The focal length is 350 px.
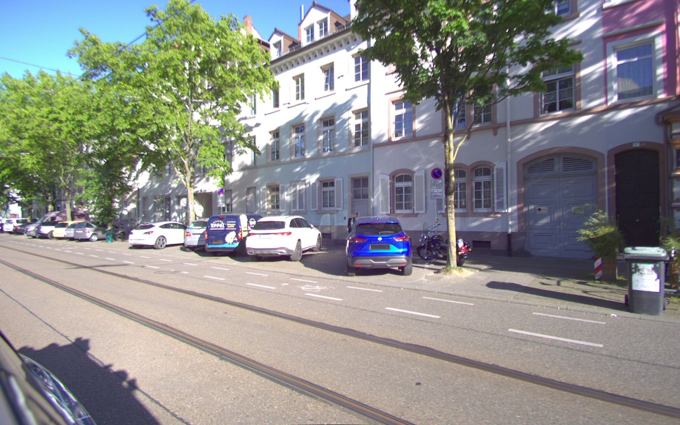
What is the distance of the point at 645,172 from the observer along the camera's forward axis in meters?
10.8

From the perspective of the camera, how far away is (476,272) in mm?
10243

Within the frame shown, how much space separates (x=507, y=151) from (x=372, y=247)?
24.1 ft

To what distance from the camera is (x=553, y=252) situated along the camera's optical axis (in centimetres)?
1234

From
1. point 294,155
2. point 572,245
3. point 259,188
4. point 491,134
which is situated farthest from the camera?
point 259,188

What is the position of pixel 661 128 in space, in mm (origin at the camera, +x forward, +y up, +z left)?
(10456, 2396, -9655)

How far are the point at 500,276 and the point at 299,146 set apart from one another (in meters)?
13.6

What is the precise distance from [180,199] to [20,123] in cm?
1285

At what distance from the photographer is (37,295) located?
7580 millimetres

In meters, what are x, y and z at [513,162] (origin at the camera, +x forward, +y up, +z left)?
(13.00, 1.74, -6.55)

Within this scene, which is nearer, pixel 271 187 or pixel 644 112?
pixel 644 112

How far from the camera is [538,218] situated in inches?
499

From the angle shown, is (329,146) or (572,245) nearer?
(572,245)

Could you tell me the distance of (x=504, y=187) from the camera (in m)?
13.1

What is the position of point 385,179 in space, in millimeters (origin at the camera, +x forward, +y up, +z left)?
(16418, 1465, -2378)

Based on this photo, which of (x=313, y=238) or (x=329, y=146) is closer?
(x=313, y=238)

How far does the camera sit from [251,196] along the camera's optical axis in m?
23.1

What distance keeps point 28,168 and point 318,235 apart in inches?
1188

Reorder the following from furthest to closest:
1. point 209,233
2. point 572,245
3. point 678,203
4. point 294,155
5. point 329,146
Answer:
point 294,155 → point 329,146 → point 209,233 → point 572,245 → point 678,203

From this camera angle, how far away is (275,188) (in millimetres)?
21393

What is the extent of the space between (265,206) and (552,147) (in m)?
15.3

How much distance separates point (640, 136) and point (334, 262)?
1048 cm

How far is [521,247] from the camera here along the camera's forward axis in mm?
12737
